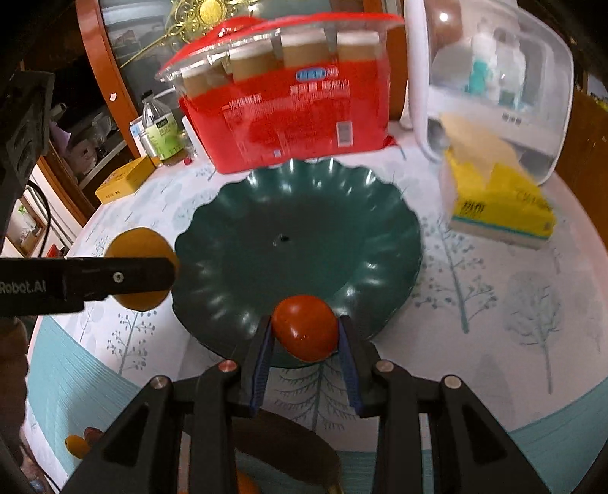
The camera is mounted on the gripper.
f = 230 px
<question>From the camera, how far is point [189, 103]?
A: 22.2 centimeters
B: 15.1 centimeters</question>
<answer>A</answer>
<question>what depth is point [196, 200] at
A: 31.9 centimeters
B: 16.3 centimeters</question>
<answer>A</answer>
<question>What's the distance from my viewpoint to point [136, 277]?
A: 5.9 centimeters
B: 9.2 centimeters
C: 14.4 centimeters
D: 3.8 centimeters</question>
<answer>B</answer>
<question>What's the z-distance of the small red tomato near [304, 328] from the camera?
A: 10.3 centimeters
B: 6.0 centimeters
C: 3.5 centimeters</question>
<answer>A</answer>
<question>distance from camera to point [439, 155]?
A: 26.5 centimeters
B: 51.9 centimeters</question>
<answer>A</answer>
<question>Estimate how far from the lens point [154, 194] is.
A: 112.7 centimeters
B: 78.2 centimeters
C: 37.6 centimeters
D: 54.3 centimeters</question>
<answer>C</answer>
